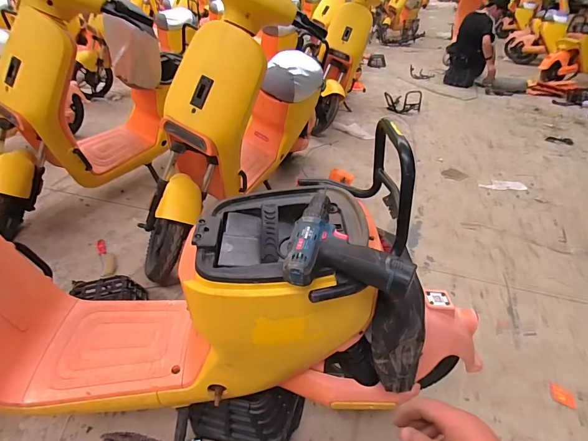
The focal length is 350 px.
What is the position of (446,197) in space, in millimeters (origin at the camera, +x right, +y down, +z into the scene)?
(1030, -153, 2379)

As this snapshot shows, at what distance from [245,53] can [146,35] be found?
2.501 feet

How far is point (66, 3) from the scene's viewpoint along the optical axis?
4.583 ft

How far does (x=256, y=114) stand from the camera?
74.08 inches

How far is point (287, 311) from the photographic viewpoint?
0.58 metres

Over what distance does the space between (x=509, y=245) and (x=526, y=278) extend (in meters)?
0.27

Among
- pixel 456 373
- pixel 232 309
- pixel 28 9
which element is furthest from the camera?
pixel 28 9

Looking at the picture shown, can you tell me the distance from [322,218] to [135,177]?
2.01m

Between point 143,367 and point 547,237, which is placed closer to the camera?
point 143,367

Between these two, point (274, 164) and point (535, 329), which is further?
point (274, 164)

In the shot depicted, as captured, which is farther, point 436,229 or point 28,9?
point 436,229

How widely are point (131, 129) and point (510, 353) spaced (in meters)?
2.18

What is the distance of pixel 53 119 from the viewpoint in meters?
1.48

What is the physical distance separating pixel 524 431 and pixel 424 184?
1.70 m

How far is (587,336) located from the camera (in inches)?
57.55

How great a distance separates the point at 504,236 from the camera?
2.05m

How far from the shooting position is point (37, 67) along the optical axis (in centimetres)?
140.2

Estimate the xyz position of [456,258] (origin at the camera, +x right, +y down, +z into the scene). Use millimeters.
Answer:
(817, 190, 1779)

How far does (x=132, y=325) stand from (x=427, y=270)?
1.31 meters

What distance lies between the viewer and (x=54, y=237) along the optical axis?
1.74 meters

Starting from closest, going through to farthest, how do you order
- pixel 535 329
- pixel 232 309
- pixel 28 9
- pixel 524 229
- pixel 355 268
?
pixel 355 268, pixel 232 309, pixel 28 9, pixel 535 329, pixel 524 229

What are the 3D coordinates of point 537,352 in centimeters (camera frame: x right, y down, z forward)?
(94.0, 51.0, 136.3)

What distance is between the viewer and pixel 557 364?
132.8cm
